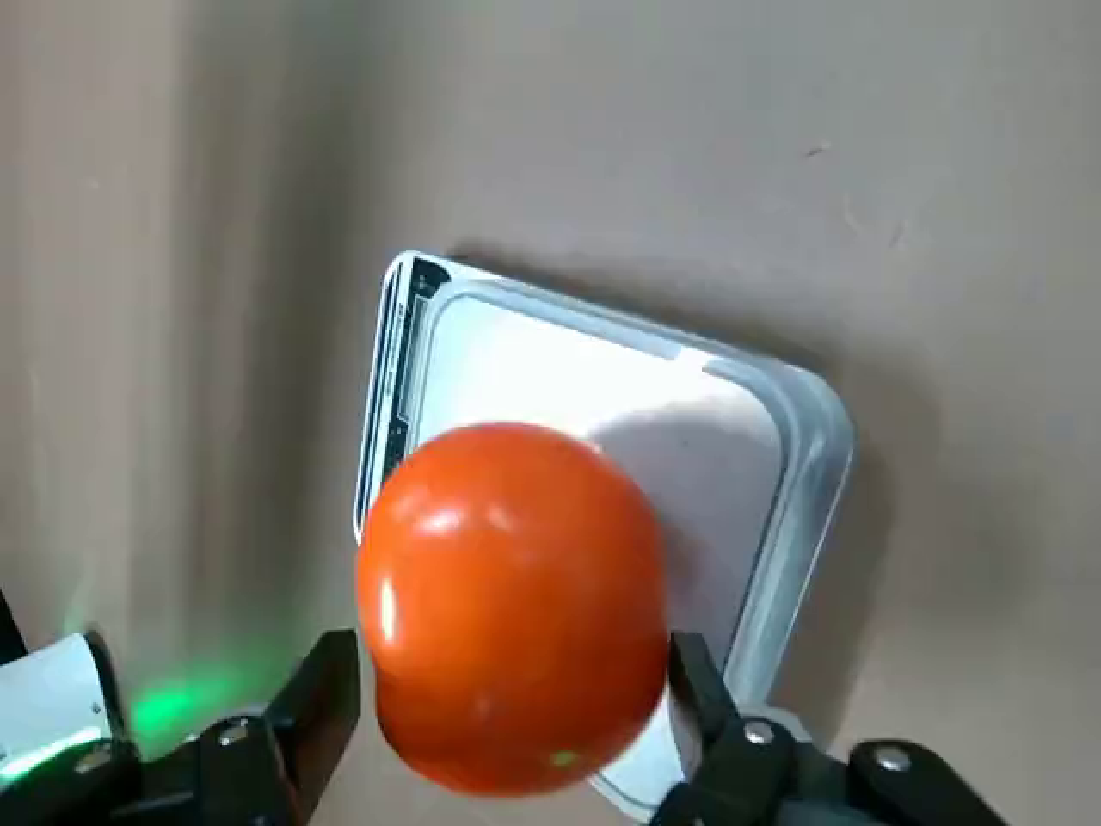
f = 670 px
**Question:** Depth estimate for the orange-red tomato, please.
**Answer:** 12.6 centimeters

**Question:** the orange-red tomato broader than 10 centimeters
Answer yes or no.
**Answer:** no

